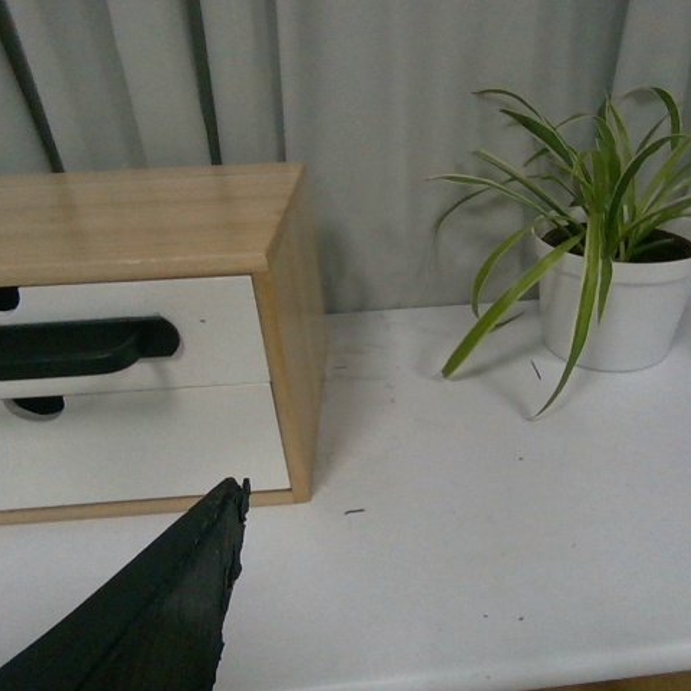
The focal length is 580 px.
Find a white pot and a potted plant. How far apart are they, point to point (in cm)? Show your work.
White pot: pixel (648, 294), depth ≈ 54.9 cm
Potted plant: pixel (613, 205), depth ≈ 54.7 cm
Gap in the image plane ≈ 9.2 cm
Depth gap = 54.9 - 54.7 = 0.2 cm
Straight-line distance = √(gap in the image plane² + depth gap²) = √(9.2² + 0.2²) = 9.2 cm
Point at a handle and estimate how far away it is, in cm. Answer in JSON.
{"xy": [98, 346], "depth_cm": 34.9}
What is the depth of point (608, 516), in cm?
43.9
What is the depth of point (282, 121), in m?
0.59
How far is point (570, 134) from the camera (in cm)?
63.6
